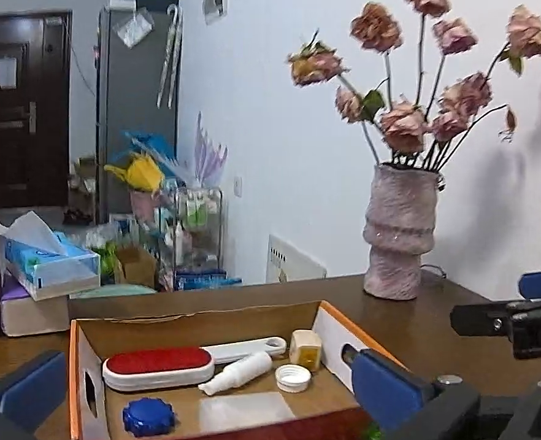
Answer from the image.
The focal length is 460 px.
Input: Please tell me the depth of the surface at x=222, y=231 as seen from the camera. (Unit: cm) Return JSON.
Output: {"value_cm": 234.2}
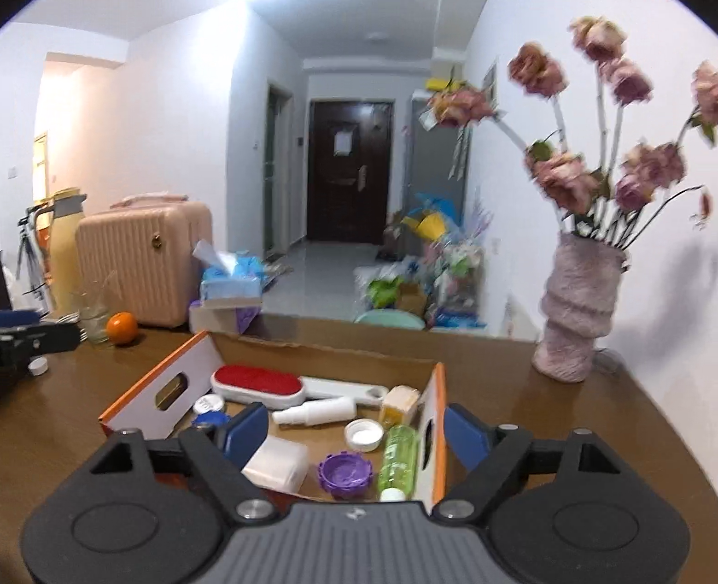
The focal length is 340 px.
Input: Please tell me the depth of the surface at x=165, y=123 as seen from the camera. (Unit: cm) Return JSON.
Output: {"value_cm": 246.3}
